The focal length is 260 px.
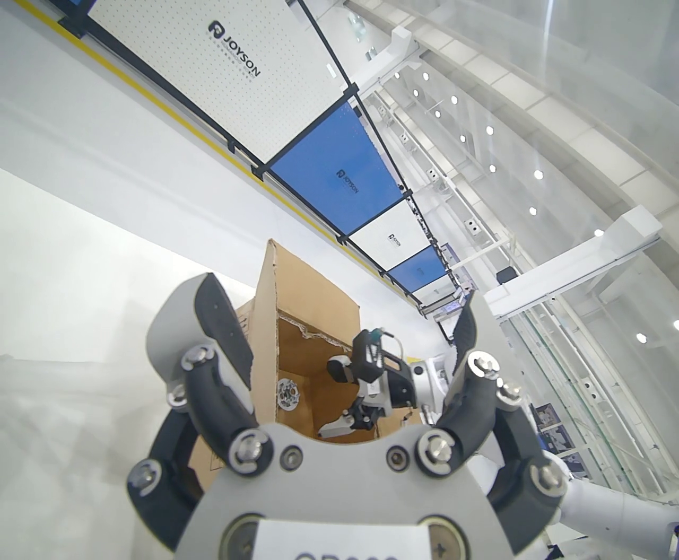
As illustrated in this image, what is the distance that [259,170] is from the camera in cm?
233.7

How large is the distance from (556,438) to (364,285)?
6.490 metres

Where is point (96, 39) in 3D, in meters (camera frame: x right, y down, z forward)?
(-1.552, -1.494, 1.359)

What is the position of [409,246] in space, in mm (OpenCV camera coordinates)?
(1010, -526, 4008)

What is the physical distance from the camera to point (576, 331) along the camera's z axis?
5.806 m

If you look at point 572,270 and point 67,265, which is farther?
point 572,270

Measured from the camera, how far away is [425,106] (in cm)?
703.8

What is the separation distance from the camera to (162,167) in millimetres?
1410

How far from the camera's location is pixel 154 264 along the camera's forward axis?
17.13 inches

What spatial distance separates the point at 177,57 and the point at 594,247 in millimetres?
6908

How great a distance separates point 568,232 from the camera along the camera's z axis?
5.861 m

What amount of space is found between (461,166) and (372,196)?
554.4 cm

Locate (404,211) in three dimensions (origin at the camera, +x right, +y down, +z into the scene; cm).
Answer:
(77.5, -90.4, 332.1)

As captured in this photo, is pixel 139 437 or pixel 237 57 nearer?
pixel 139 437

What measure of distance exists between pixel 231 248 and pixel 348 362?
138.2cm

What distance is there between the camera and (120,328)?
0.343 meters

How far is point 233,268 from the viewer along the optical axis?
1.505 m

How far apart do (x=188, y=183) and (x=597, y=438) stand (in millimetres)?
8832

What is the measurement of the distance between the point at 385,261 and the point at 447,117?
548.8cm

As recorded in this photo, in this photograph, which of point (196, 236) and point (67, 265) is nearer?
point (67, 265)

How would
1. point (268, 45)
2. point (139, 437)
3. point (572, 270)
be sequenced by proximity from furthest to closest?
point (572, 270)
point (268, 45)
point (139, 437)

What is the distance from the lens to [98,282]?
34.5 centimetres

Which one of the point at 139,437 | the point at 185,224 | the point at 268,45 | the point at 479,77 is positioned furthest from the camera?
the point at 479,77
